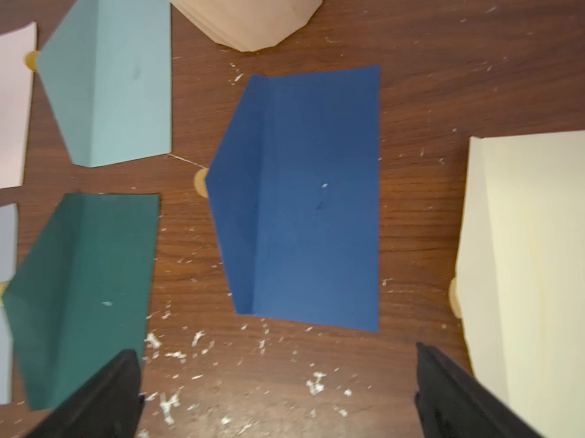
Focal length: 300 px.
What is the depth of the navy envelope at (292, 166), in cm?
28.8
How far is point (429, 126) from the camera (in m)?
0.281
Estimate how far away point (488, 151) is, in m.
0.261
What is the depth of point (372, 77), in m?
0.302
